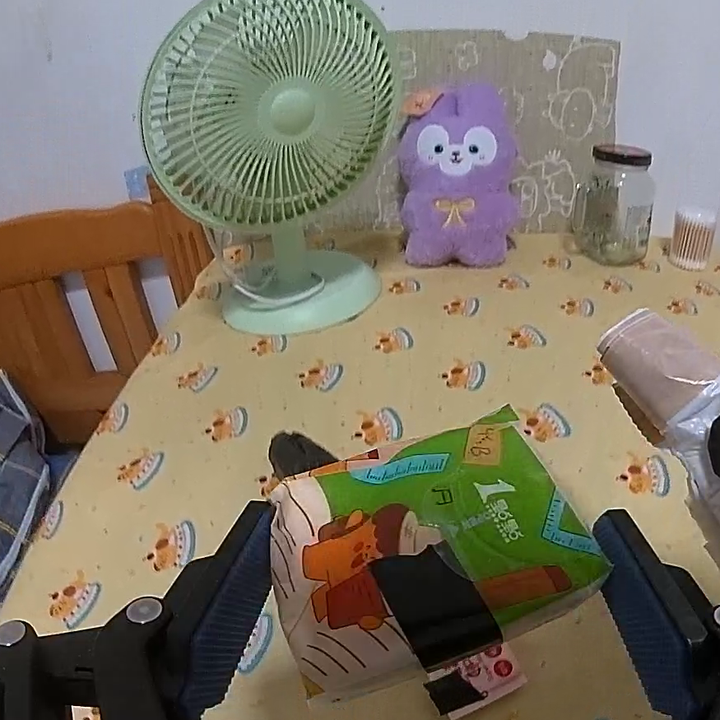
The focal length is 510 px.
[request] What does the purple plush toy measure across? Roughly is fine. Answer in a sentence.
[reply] The width across the purple plush toy works out to 13cm.
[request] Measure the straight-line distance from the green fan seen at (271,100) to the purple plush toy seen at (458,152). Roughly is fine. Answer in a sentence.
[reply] A straight line from the green fan seen at (271,100) to the purple plush toy seen at (458,152) would be 27cm long.
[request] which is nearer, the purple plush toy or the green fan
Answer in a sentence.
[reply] Measured from the camera, the closer of the purple plush toy and the green fan is the green fan.
